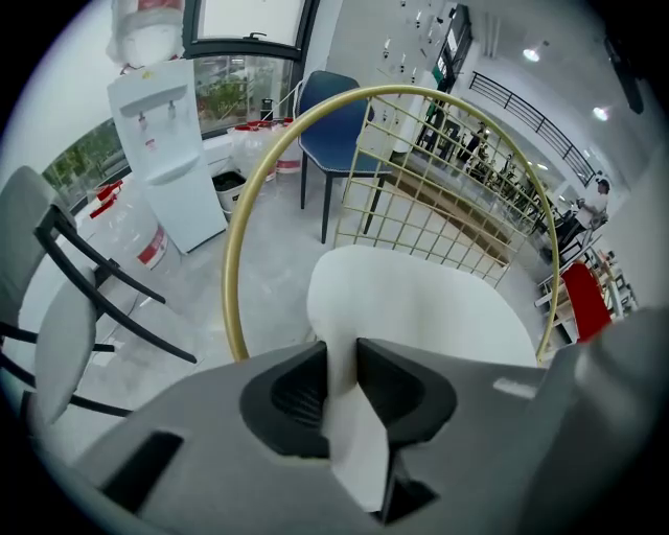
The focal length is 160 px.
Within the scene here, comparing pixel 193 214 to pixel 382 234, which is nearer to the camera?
pixel 193 214

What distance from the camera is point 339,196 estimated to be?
120.3 cm

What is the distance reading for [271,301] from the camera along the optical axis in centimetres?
64.4

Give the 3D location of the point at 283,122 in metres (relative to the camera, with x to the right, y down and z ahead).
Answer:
(-0.364, -0.948, 0.813)

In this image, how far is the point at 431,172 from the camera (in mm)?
1717

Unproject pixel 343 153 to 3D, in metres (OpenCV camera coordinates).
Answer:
(0.026, -0.568, 0.707)

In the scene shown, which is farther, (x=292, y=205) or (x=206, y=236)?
(x=292, y=205)

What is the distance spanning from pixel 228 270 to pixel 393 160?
219.4cm

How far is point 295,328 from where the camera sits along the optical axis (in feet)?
1.98

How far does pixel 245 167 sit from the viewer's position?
0.77m

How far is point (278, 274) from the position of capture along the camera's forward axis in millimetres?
722

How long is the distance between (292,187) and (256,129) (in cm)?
48.8

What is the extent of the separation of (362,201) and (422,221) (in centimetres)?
58.0

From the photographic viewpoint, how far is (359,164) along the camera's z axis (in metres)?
0.66

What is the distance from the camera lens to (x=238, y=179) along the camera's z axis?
79.6cm

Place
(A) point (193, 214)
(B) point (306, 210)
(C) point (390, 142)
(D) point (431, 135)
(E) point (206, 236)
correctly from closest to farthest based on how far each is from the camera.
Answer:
(A) point (193, 214), (E) point (206, 236), (B) point (306, 210), (C) point (390, 142), (D) point (431, 135)

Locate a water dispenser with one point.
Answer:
(167,157)

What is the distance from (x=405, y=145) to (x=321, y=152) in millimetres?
1597
